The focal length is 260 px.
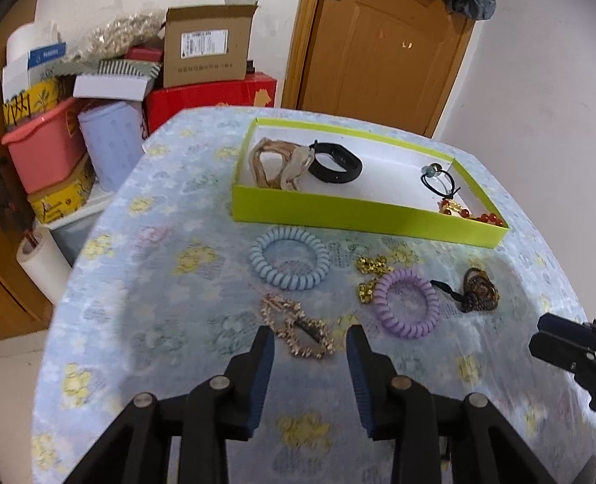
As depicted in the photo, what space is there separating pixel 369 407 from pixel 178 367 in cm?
10.3

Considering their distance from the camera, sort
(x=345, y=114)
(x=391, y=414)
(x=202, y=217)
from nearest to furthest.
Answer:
(x=391, y=414) → (x=202, y=217) → (x=345, y=114)

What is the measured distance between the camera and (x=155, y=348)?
0.400 feet

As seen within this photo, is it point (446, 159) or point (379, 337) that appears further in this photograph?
point (446, 159)

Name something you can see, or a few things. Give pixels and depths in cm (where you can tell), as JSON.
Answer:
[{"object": "purple coil hair tie", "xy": [406, 303]}, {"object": "light blue coil hair tie", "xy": [289, 258]}, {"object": "lime green cardboard box", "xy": [355, 215], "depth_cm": 20.0}, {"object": "spiky gold chain bracelet", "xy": [298, 332]}]

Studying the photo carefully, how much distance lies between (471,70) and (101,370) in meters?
1.721

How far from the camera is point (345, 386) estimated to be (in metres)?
0.123

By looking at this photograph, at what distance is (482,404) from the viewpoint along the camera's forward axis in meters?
0.050

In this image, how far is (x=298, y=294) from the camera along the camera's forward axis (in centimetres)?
16.3

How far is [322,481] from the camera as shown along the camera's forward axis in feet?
0.279

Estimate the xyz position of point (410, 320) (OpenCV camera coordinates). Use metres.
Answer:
(0.076, 0.052, 0.159)

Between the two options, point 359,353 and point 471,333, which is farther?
point 471,333

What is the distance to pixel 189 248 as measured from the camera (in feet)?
0.576

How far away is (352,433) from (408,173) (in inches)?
11.78

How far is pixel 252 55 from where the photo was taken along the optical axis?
737 mm

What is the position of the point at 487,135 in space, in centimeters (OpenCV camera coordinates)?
(97.9, -59.2, 102.1)

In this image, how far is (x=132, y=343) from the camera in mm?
121

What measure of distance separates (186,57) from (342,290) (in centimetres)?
74.3
